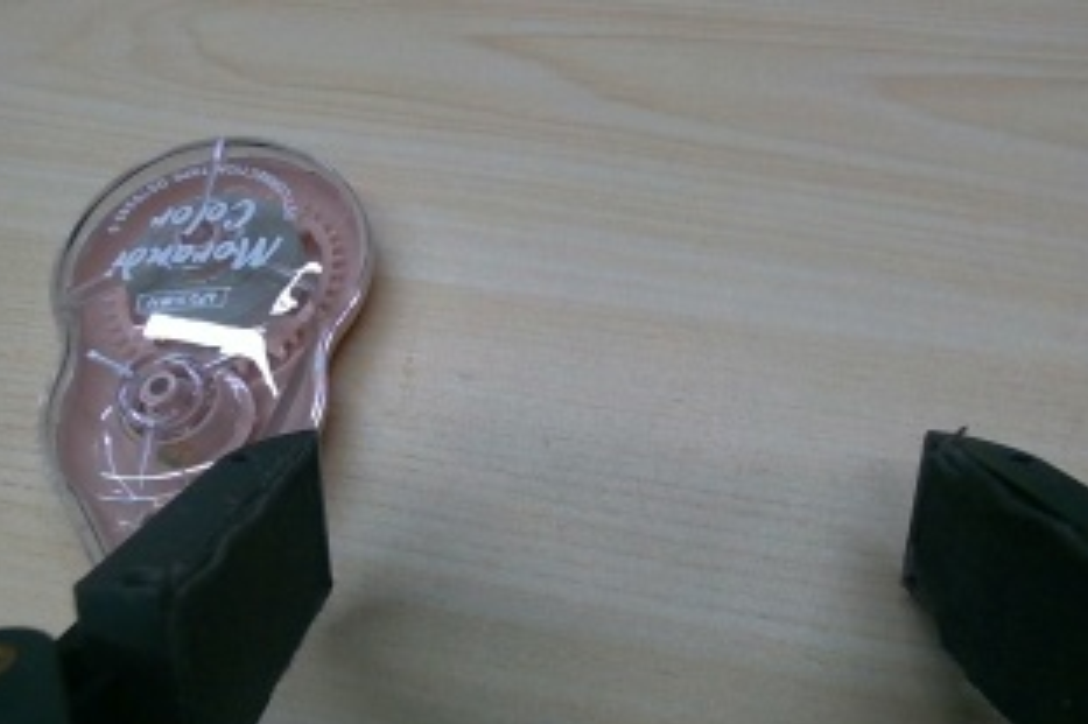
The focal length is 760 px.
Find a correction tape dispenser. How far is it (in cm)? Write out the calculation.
Location: (215, 260)
Edge pixels: (50, 404), (361, 215)
Span in the image = √((361 - 50)² + (404 - 215)²) = 364 px
Physical span ≈ 5.7 cm
Depth = focal length · physical span / span in the image = 760 · 5.7 / 364 = 11.9 cm
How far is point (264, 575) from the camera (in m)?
0.073
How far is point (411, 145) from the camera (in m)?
0.156
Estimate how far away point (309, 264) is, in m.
0.123
